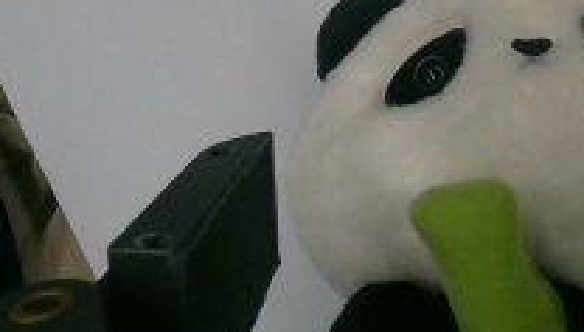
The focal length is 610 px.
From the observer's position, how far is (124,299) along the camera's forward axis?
7.2 cm

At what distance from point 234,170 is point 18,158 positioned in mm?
374

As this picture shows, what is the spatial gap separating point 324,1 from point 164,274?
0.21 meters

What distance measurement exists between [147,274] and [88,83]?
0.23 meters

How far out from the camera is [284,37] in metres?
0.27

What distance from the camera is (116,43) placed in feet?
0.92

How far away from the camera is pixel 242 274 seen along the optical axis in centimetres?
8.9

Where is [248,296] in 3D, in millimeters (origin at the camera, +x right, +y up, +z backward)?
(-6, -19, -91)

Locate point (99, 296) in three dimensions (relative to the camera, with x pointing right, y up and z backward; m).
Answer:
(-0.020, -0.014, -0.071)

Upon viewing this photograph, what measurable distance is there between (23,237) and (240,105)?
0.20m

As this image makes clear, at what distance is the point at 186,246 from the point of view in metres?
0.07

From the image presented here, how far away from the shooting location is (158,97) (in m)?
0.27

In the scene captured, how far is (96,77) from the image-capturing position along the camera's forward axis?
0.28 meters

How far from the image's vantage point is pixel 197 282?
7.4 cm

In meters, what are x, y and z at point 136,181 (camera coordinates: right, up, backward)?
(-0.061, -0.006, -0.265)

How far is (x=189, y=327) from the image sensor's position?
2.85 inches
